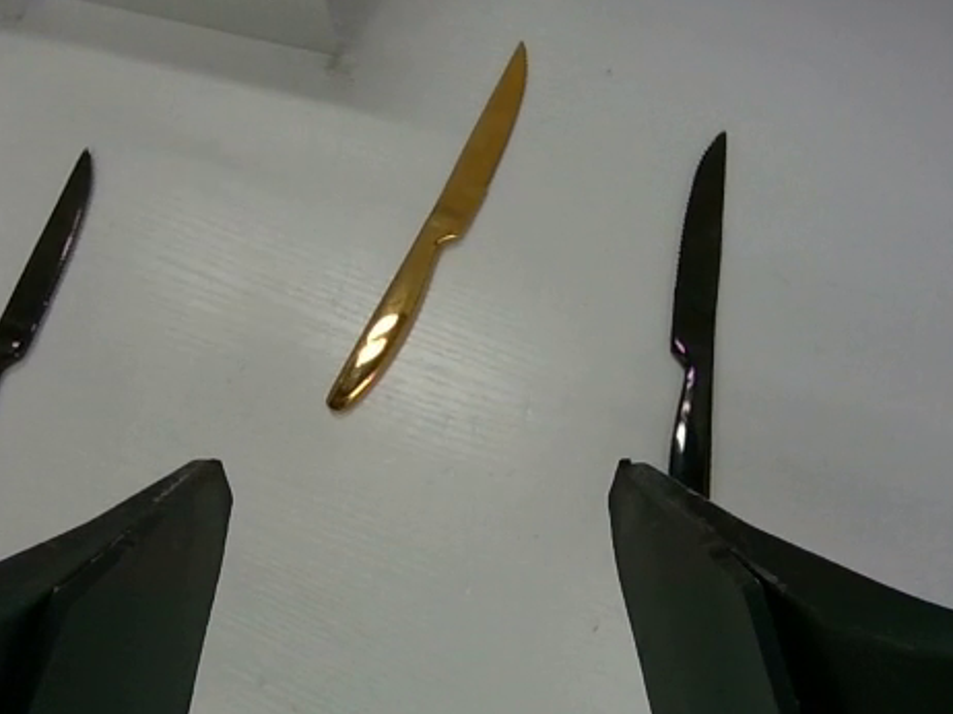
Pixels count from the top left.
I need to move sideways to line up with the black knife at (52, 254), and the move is 18 centimeters to the left.
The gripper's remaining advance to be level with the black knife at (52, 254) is 22 centimeters.
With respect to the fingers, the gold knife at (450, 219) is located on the right.
